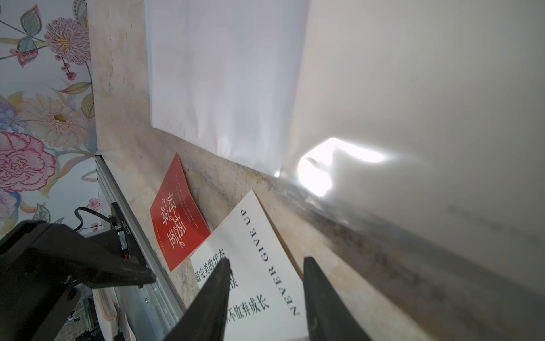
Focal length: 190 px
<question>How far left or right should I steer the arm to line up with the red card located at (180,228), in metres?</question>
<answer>Something like 0.103 metres left.</answer>
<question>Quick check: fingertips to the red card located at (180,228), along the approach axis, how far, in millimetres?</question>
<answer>The red card located at (180,228) is 108 millimetres ahead.</answer>
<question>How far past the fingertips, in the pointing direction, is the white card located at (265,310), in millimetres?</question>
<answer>21 millimetres ahead.</answer>
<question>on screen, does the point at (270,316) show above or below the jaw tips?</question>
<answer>The point at (270,316) appears below the jaw tips in the image.</answer>
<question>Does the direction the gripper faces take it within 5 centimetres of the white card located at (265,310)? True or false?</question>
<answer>false</answer>
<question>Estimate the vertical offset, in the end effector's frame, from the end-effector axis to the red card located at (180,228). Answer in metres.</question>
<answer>The gripper's vertical error to the red card located at (180,228), expressed in its own frame, is 0.078 metres down.</answer>
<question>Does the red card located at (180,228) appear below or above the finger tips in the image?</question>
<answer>The red card located at (180,228) appears above the finger tips in the image.</answer>
